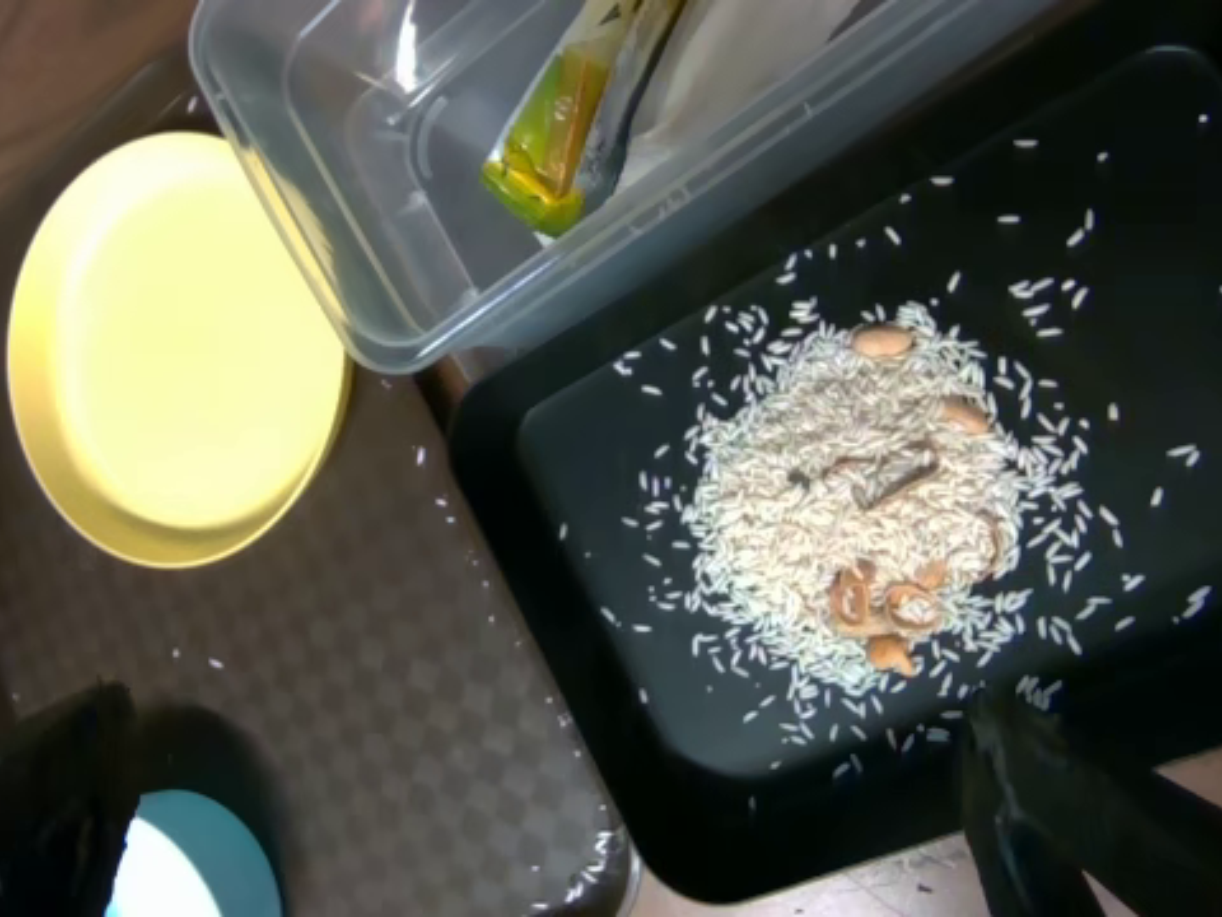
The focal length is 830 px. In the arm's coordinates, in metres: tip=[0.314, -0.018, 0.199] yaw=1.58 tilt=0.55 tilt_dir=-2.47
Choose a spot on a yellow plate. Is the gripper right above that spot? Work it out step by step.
Yellow plate: pixel (179, 370)
Spot straight below the gripper: (747, 555)
Error right in the picture ≈ -0.250 m
Error up in the picture ≈ 0.070 m
Picture right, in the arm's axes = (cos(yaw), sin(yaw)) = (cos(1.58), sin(1.58)) = (-0.009, 1.000)
Picture up, in the arm's axes = (-sin(yaw), cos(yaw)) = (-1.000, -0.009)
Move = error right * picture right + error up * picture up = -0.250 * (-0.009, 1.000) + 0.070 * (-1.000, -0.009) = (-0.068, -0.251) m
Goal = tip + move = (0.314, -0.018) + (-0.068, -0.251) = (0.246, -0.269) m
Distance to move = sqrt((-0.068)^2 + (-0.251)^2) = 0.260 m
Lined up (within 0.02 m)? 0.260 >= 0.02, so no
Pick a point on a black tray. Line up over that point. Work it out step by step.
Black tray: pixel (744, 826)
Spot straight below the gripper: (747, 555)
Error right in the picture ≈ 0.000 m
Error up in the picture ≈ -0.094 m
Picture right, in the arm's axes = (cos(yaw), sin(yaw)) = (cos(1.58), sin(1.58)) = (-0.009, 1.000)
Picture up, in the arm's axes = (-sin(yaw), cos(yaw)) = (-1.000, -0.009)
Move = error right * picture right + error up * picture up = 0.000 * (-0.009, 1.000) + (-0.094) * (-1.000, -0.009) = (0.094, 0.001) m
Goal = tip + move = (0.314, -0.018) + (0.094, 0.001) = (0.408, -0.017) m
Distance to move = sqrt(0.094^2 + 0.001^2) = 0.094 m
Lined up before moving (within 0.02 m)? 0.094 >= 0.02, so no
